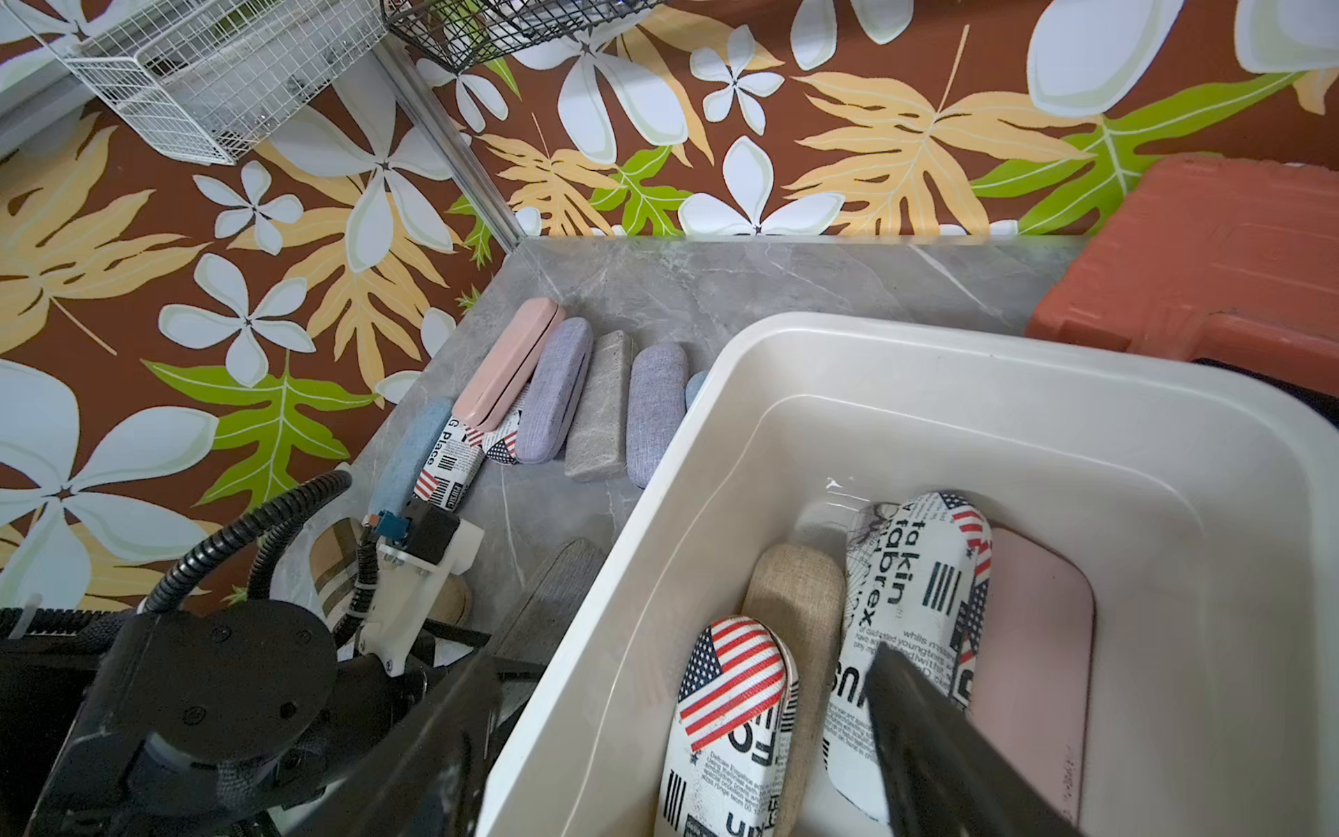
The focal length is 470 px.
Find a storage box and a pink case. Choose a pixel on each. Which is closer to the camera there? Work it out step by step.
Storage box: at (1160, 469), depth ≈ 19.9 cm
Pink case: at (490, 393), depth ≈ 50.2 cm
Depths: 19.9 < 50.2
Closer to the camera: storage box
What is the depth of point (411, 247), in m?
0.729
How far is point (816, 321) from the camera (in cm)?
25.3
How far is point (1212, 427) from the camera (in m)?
0.174
